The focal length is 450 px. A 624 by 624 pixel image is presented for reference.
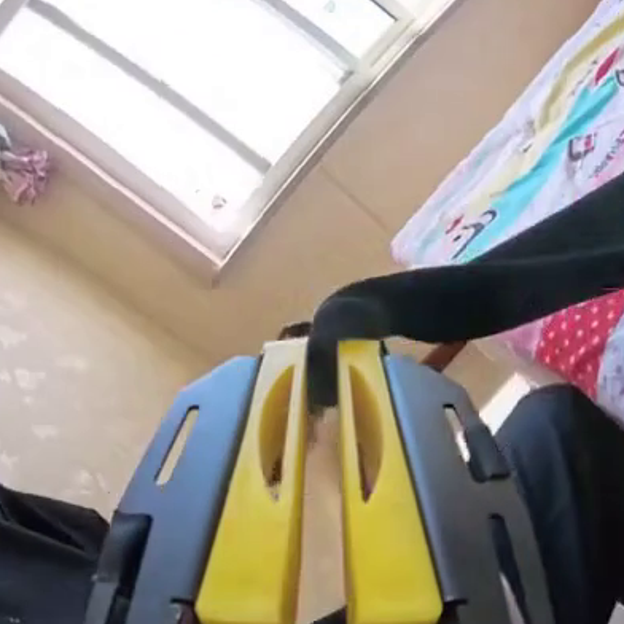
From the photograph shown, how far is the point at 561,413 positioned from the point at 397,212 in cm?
145.8

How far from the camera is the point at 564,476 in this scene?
384 mm

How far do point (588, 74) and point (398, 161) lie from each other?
87.4cm

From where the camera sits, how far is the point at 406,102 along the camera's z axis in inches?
65.06

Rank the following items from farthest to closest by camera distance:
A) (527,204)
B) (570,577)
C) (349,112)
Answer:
(349,112) → (527,204) → (570,577)

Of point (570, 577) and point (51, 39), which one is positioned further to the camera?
point (51, 39)

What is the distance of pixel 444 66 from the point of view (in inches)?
62.96

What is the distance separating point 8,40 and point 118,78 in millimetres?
682

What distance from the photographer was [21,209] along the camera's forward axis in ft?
5.546

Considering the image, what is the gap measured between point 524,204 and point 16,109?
204.1 centimetres

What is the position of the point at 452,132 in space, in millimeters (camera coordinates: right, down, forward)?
(563, -730, 1685)

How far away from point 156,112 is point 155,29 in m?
0.401

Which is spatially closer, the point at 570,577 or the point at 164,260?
the point at 570,577

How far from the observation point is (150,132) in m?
1.877

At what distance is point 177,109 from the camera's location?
1855 millimetres

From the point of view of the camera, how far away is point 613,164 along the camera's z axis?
0.677 m

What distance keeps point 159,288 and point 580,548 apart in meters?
1.815

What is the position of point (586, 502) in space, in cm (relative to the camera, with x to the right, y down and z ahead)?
(26.9, 17.9, 36.0)

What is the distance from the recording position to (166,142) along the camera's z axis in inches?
74.62

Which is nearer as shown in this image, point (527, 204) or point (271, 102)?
point (527, 204)

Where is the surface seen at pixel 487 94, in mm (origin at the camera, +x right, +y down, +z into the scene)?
(706, -894, 1630)

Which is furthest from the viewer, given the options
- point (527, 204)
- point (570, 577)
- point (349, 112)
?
point (349, 112)

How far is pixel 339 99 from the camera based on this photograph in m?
1.765
